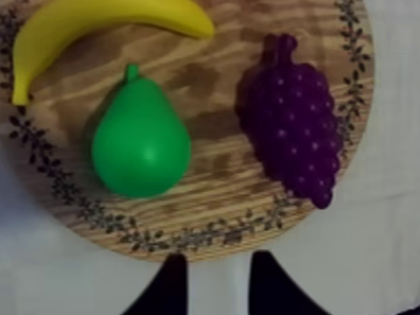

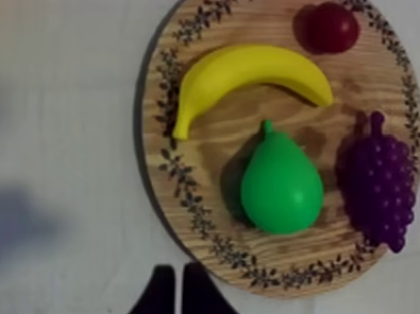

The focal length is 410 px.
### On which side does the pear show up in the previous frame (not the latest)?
Left.

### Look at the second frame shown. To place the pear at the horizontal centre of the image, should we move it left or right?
Left.

